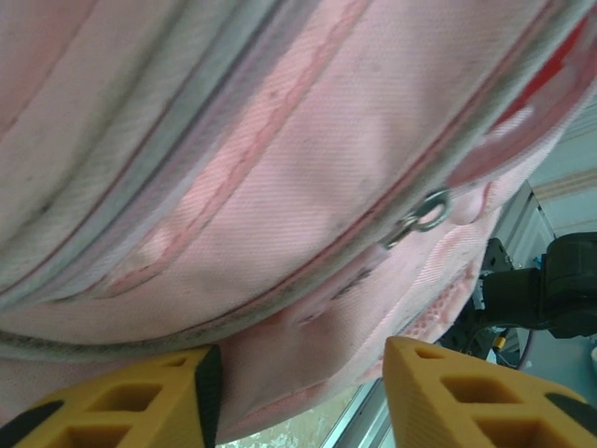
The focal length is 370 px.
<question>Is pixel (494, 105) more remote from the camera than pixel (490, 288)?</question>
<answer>no</answer>
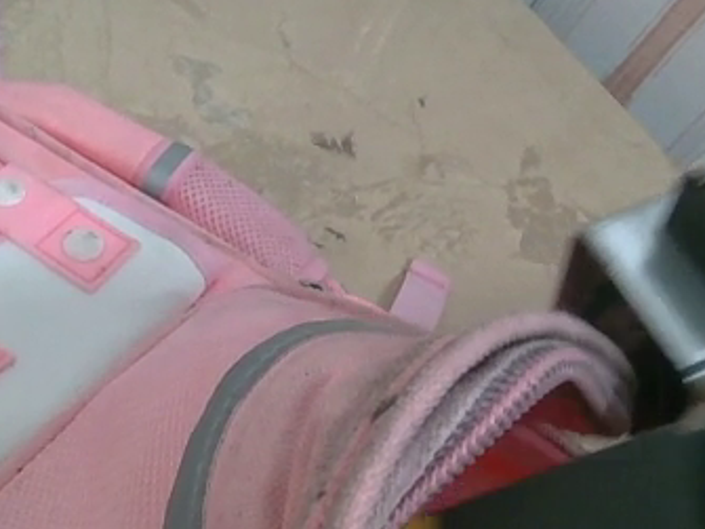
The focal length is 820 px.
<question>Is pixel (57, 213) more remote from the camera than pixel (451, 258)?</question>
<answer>no</answer>
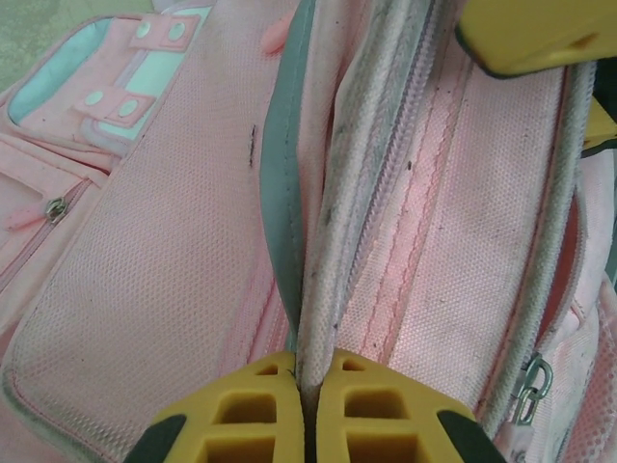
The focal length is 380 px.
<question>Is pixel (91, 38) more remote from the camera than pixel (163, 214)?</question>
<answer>yes</answer>
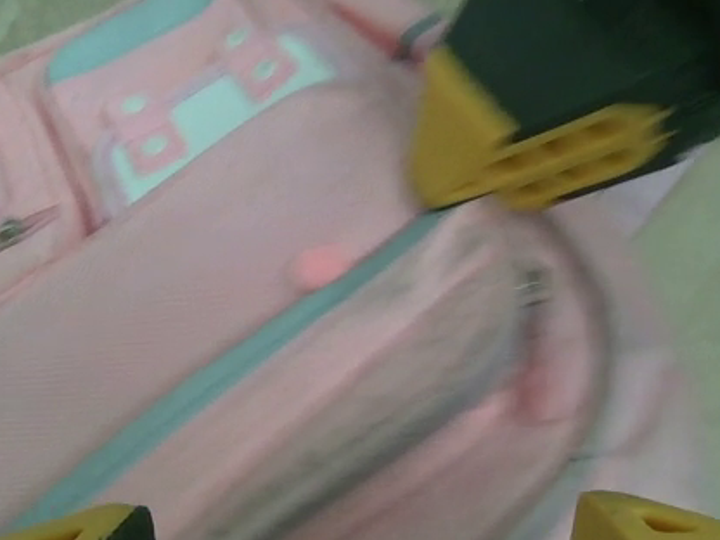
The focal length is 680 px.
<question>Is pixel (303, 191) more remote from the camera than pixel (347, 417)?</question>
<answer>yes</answer>
